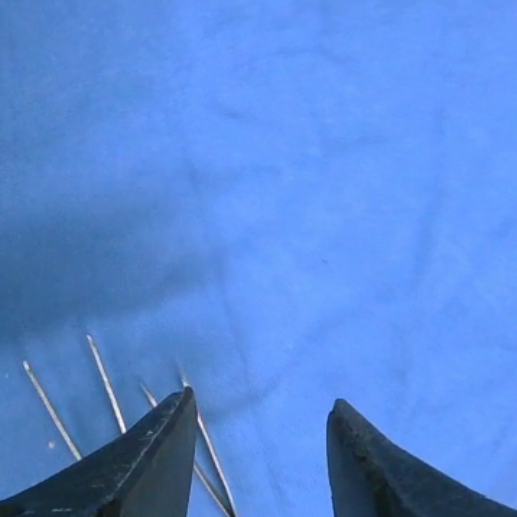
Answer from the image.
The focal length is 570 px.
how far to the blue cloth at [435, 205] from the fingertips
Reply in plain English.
Straight-line range from the fingertips to the blue cloth at [435, 205]: 10.8 centimetres.
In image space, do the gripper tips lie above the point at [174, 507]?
Yes.
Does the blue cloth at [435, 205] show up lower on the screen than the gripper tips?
No.
